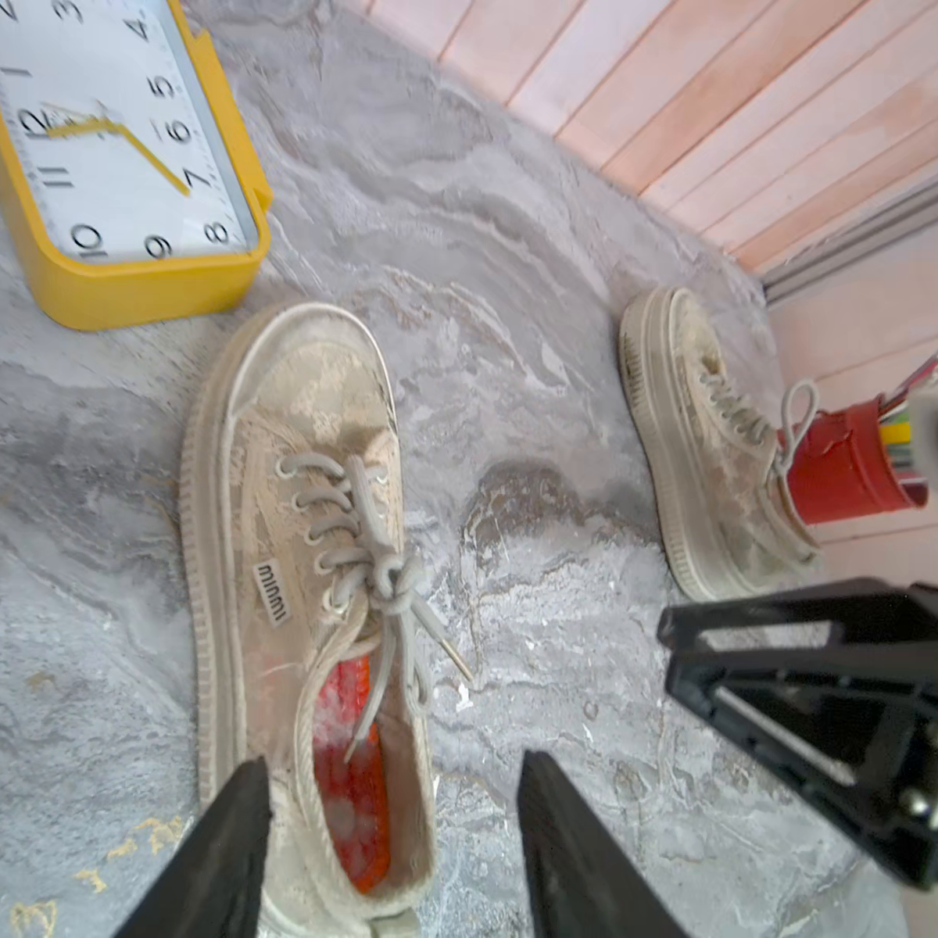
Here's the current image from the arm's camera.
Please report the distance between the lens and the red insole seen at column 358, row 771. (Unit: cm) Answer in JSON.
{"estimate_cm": 20.6}

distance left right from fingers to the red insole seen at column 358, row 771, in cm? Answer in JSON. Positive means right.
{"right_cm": -1.4}

